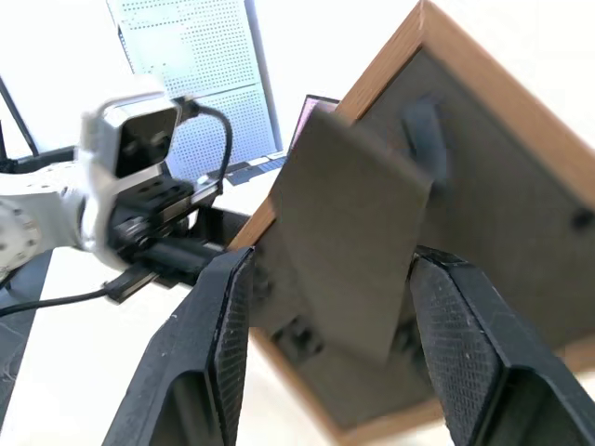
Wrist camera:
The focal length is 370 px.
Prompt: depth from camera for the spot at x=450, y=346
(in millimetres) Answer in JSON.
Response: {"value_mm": 75}

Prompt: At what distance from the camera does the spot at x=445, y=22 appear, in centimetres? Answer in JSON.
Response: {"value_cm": 11.9}

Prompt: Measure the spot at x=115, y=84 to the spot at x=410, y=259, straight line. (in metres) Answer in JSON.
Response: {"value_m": 0.170}

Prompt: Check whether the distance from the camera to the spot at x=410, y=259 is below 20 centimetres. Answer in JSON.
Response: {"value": true}

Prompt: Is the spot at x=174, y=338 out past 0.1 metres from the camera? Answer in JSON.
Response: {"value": false}

